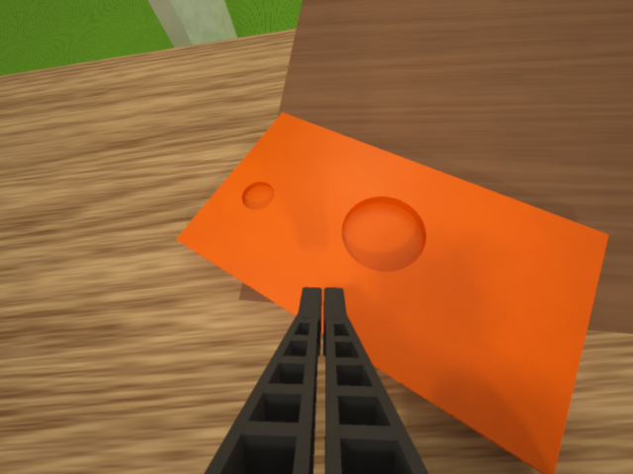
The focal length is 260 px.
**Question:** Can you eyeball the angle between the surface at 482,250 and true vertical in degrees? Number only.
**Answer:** 90

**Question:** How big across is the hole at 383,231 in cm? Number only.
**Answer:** 4.9

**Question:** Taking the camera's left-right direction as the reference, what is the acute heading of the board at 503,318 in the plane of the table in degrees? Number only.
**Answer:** 31

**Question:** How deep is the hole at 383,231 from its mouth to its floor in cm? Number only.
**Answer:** 0.8

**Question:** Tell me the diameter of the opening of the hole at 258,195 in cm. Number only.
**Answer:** 2.2

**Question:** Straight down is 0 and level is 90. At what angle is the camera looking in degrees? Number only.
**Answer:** 24

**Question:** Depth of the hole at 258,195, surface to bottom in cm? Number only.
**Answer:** 0.4

